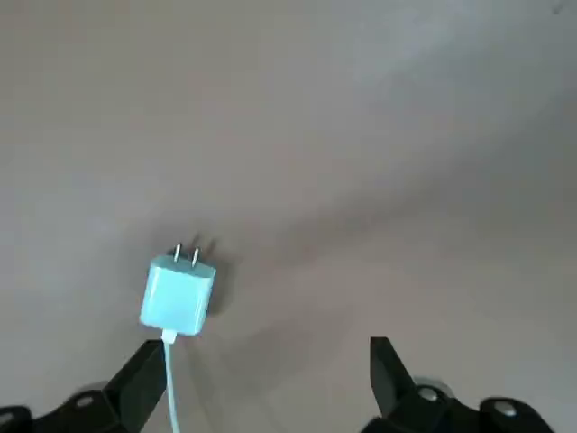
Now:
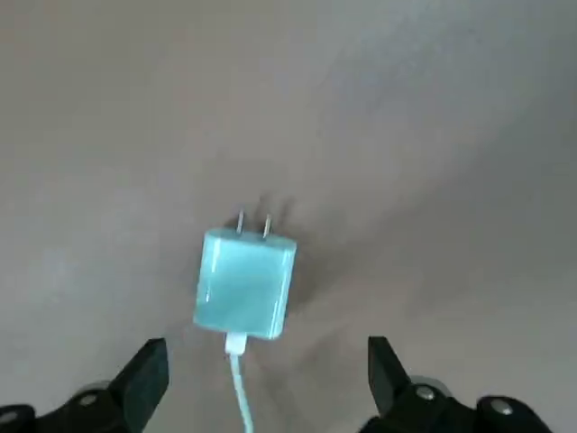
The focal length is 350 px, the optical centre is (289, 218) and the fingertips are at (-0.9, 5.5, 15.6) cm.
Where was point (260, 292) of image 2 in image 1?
[186, 305]
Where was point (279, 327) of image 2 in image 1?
[200, 328]
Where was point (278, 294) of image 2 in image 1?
[198, 307]
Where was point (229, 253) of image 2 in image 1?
[165, 278]
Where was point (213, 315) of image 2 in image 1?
[153, 317]
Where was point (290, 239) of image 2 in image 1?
[212, 266]
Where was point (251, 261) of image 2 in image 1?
[181, 284]
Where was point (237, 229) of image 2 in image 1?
[174, 258]
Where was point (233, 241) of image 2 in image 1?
[170, 270]
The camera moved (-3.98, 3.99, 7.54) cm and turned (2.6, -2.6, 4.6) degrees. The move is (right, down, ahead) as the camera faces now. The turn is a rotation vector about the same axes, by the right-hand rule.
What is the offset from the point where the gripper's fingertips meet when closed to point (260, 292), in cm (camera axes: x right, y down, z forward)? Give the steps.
Same point in image 1: (186, 305)
Lens distortion: small
With the camera's turn undone = (186, 305) rotated by (-2.6, 2.6, -4.6) degrees = (210, 328)
Parallax in x = 210 − 260 = -50 px
Pixels from centre = 210 − 289 = -79 px
Depth = (focal length × move right − pixels from centre × move ahead) / parallax = (350 × (-3.98) − (-79) × 7.54) / (-50) = (-1393 − (-595.66)) / (-50) = -797.34 / (-50) = 15.9 cm
Right of the camera = (x − centre x) × depth / focal length = (260 − 289) × 15.9 / 350 = -1.3 cm
Down from the camera = (y − centre y) × depth / focal length = (292 − 218) × 15.9 / 350 = 3.4 cm
From the fingertips = (right, down, depth) − fingertips = (-1.3, 3.4, 15.9) − (-0.9, 5.5, 15.6) = (-0.4, -2.1, 0.3) cm
If I closed now, would that point be between the fingertips? no
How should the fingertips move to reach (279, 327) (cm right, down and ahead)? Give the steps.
Same point in image 1: (200, 328)
Lens distortion: small
With the camera's turn undone = (200, 328) rotated by (-2.6, 2.6, -4.6) degrees = (225, 351)
Parallax in x = 225 − 279 = -54 px
Pixels from centre = 225 − 289 = -64 px
Depth = (focal length × move right − pixels from centre × move ahead) / parallax = (350 × (-3.98) − (-64) × 7.54) / (-54) = (-1393 − (-482.56)) / (-54) = -910.44 / (-54) = 16.9 cm
Right of the camera = (x − centre x) × depth / focal length = (279 − 289) × 16.9 / 350 = -0.5 cm
Down from the camera = (y − centre y) × depth / focal length = (327 − 218) × 16.9 / 350 = 5.3 cm
From the fingertips = (right, down, depth) − fingertips = (-0.5, 5.3, 16.9) − (-0.9, 5.5, 15.6) = (0.4, -0.2, 1.3) cm
If I closed now, would that point be between the fingertips? maybe
